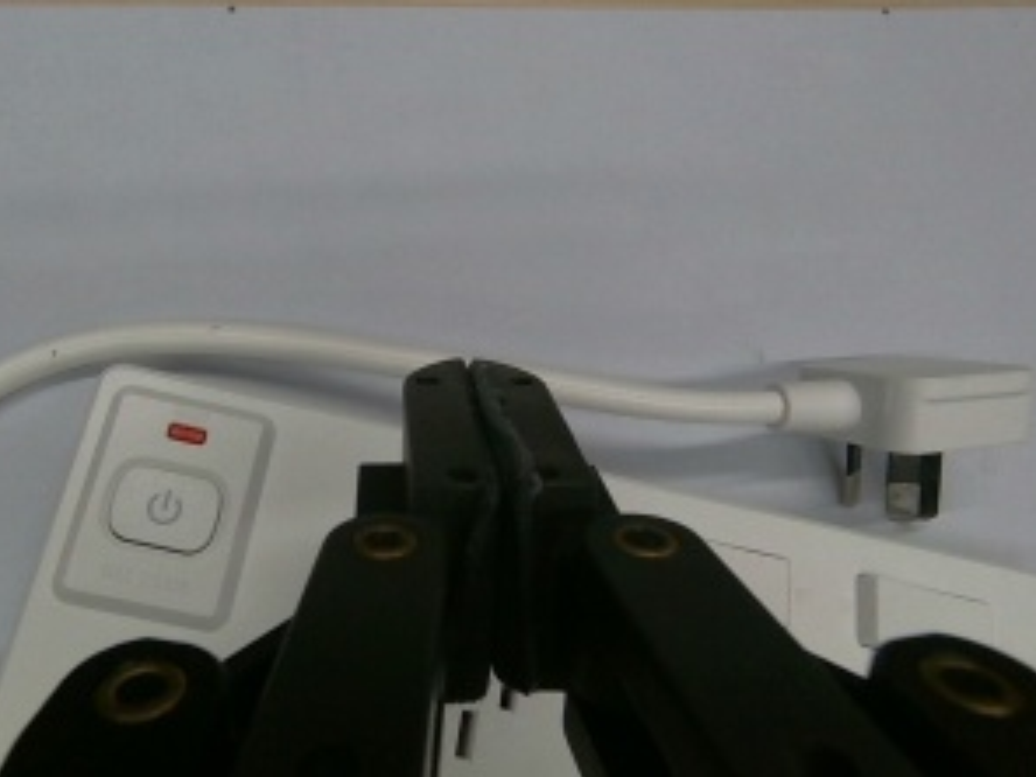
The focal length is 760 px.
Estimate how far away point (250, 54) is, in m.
0.192
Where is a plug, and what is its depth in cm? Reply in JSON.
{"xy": [939, 404], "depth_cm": 15.2}
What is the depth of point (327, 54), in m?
0.196
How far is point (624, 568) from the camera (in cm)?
7.1
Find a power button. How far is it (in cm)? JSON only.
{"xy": [166, 498], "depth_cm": 13.0}
